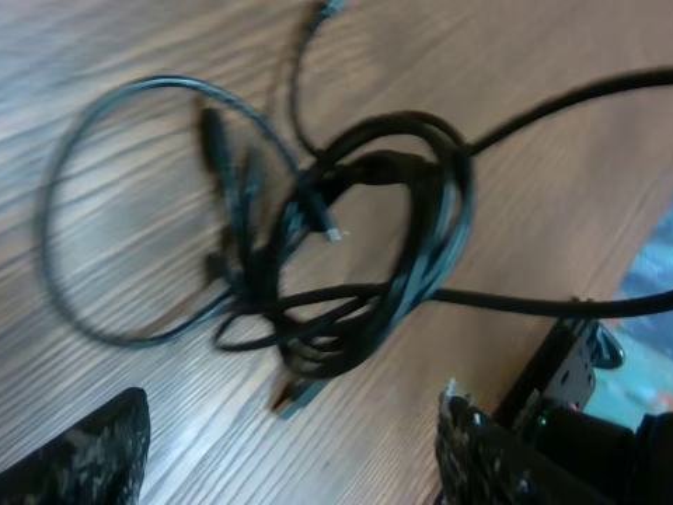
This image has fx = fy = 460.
Give the depth of the spot at pixel (x=659, y=215) relative to the camera. Answer in inches.
Answer: ~24.5 inches
Give the depth of the spot at pixel (x=114, y=201) relative to the camera. Answer in inches.
Answer: ~7.8 inches
Give the depth of the spot at pixel (x=534, y=275) relative to the camera. Answer in inches.
Answer: ~17.1 inches
Give the depth of the spot at pixel (x=480, y=246) relative to the camera. Answer in inches.
Answer: ~14.8 inches
Give the depth of the spot at pixel (x=230, y=403) relative to the camera. Answer in inches.
Answer: ~9.5 inches
